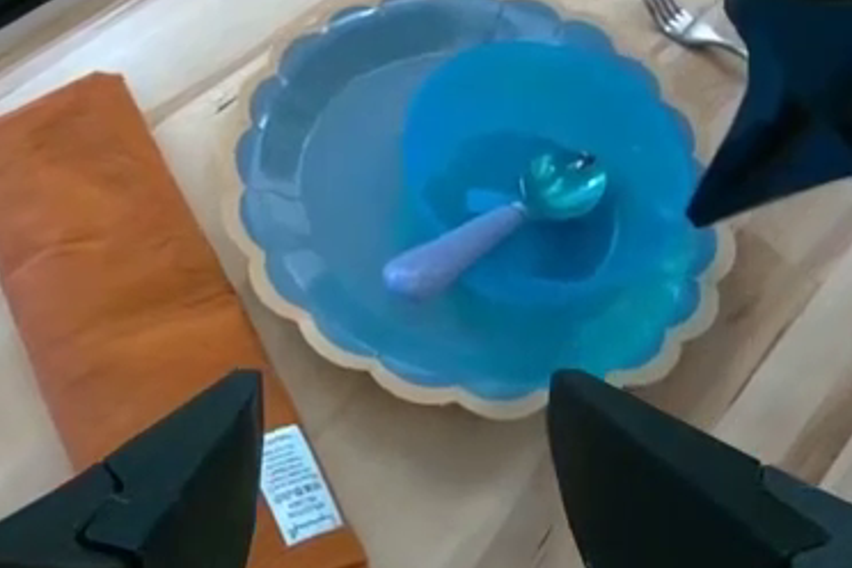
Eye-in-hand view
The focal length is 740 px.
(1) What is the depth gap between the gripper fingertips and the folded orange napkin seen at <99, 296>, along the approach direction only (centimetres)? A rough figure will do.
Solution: 16
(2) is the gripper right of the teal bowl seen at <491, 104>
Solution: No.
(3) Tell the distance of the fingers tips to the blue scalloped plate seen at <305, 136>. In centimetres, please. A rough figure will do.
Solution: 26
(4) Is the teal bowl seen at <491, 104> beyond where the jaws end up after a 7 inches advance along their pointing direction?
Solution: Yes.
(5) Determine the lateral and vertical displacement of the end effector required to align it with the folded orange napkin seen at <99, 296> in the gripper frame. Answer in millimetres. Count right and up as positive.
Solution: [-107, -46]
